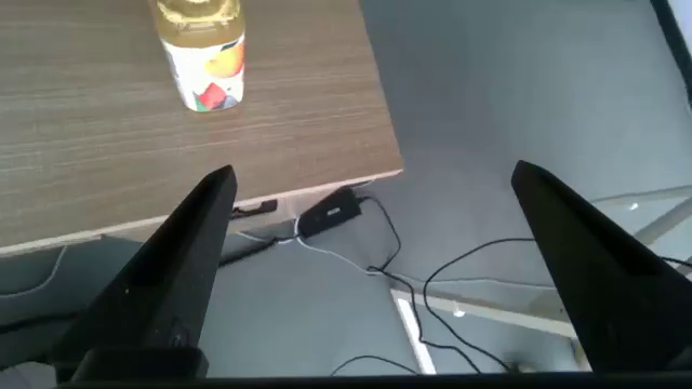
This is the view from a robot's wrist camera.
Find the distance between the yellow bottle at pixel (202, 54) and the camera. Use cm.
24.0 centimeters
For this image, is the surface at (350, 335) less than 250 centimeters away from the camera?
Yes
Looking at this photo, is the surface at (313, 279) or the surface at (438, 76) farther from where the picture was taken?
The surface at (438, 76)
Which is closer to the camera if you compare the surface at (336, 104) and the surface at (394, 199)?
The surface at (336, 104)
how far away is the surface at (53, 269) from the camera in this shot
Use cm.
82.7 centimeters
Estimate depth: the surface at (425, 174). Use cm.
127.5 centimeters
